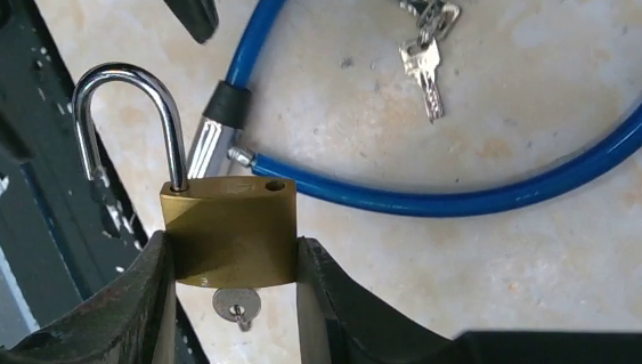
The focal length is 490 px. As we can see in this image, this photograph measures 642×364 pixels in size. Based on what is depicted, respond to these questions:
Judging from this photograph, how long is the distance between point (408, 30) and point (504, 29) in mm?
43

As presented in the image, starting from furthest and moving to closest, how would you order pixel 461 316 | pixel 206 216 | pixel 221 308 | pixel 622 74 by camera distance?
pixel 461 316 → pixel 622 74 → pixel 221 308 → pixel 206 216

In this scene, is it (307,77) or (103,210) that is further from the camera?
(103,210)

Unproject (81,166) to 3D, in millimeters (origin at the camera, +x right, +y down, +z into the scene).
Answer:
(-164, -11, 320)

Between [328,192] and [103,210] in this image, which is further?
[103,210]

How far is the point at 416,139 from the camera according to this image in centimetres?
25.8

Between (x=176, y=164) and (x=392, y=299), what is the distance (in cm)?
17.8

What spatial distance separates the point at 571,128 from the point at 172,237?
0.192 meters

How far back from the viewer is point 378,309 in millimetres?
93

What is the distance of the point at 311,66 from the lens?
26.7 cm

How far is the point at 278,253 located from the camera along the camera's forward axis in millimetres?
136

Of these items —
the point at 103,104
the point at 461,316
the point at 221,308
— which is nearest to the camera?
the point at 221,308

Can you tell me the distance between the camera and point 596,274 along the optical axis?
0.245 metres

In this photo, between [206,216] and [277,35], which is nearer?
[206,216]

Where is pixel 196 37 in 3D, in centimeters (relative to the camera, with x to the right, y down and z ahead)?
(-3.4, -4.0, 13.2)

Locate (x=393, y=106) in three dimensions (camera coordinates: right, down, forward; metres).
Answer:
(0.036, -0.039, 0.259)

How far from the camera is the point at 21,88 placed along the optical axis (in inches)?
12.64

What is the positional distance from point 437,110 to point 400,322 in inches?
7.11

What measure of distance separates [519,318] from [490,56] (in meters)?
0.129

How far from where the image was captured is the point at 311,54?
266 mm

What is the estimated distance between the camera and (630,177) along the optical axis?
0.773 feet

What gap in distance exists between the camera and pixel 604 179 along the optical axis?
0.238 meters

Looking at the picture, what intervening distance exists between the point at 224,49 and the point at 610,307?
23.5 cm
